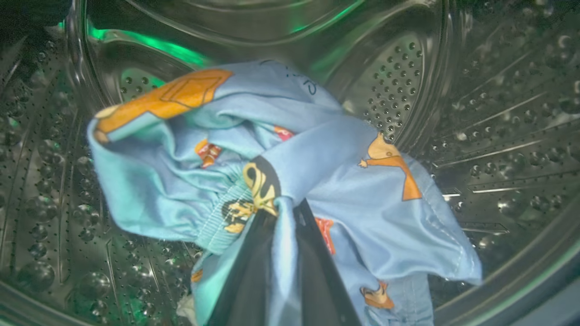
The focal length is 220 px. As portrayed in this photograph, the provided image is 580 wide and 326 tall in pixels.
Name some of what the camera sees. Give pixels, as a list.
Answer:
- clothes [190,181]

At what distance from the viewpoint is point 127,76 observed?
23.8 cm

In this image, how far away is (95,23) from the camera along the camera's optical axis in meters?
0.203

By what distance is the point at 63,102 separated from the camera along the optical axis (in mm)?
207

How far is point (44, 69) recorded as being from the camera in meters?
0.188

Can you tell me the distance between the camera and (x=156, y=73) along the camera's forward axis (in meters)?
0.248

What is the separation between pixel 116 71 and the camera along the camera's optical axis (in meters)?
0.233

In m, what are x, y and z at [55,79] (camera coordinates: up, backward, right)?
(0.075, -0.199, -0.222)

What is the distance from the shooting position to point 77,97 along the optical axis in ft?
0.713

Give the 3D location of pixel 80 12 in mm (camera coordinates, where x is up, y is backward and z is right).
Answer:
(136, -193, -194)

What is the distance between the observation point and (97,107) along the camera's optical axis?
233 mm

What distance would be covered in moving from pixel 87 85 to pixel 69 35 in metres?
0.048
